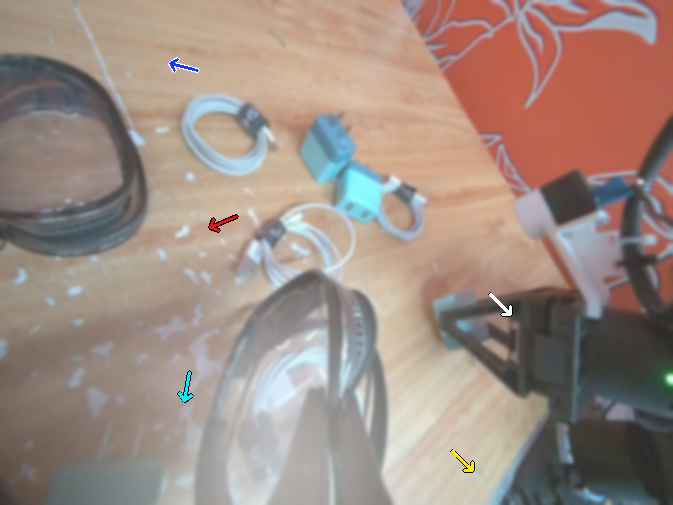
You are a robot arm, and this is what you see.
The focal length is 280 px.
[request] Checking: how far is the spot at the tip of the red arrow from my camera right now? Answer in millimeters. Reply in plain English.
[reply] I'd estimate 209 millimeters.
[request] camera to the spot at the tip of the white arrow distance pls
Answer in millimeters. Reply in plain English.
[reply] Looks like 225 millimeters.
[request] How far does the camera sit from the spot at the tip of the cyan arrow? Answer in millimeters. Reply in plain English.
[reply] It's about 164 millimeters away.
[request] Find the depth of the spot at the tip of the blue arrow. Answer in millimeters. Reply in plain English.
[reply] It's about 246 millimeters away.
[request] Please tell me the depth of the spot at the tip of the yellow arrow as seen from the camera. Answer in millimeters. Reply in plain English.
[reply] Close to 243 millimeters.
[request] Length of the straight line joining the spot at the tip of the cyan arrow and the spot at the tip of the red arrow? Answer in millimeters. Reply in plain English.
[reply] Straight line: 107 millimeters.
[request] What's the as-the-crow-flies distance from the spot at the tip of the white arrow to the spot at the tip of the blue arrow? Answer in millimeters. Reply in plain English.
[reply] About 350 millimeters apart.
